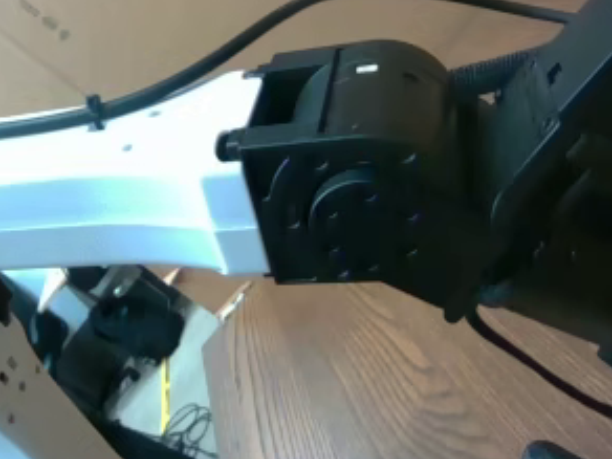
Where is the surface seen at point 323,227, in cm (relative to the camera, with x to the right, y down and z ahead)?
(0.5, -0.1, 20.7)

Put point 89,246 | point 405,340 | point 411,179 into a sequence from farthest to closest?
1. point 405,340
2. point 89,246
3. point 411,179

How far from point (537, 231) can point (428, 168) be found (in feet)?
0.142

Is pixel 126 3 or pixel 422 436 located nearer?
pixel 422 436

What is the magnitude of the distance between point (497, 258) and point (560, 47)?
0.066m

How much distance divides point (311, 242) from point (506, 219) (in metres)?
0.056

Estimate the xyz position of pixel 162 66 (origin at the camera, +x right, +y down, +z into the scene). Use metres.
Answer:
(-0.197, -0.224, 0.914)

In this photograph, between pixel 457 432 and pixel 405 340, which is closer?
pixel 457 432

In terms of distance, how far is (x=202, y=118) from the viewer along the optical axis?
0.731 feet

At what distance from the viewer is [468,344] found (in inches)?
22.48

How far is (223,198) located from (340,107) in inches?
1.78

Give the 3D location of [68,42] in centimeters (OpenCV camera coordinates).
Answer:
(-31.8, -25.0, 87.4)

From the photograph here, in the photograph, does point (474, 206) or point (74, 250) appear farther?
point (74, 250)

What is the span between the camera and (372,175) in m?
0.196

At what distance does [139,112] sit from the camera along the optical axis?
0.239 m

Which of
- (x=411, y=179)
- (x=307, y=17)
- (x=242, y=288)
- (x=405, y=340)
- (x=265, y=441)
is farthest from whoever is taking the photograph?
(x=242, y=288)

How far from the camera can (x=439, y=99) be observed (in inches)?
8.63

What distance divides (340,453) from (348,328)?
0.503ft

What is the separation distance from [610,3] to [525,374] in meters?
0.355

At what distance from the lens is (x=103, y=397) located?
341.8 cm

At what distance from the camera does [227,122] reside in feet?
0.713

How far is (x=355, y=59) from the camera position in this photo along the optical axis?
22.8cm

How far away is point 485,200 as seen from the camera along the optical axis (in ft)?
0.694
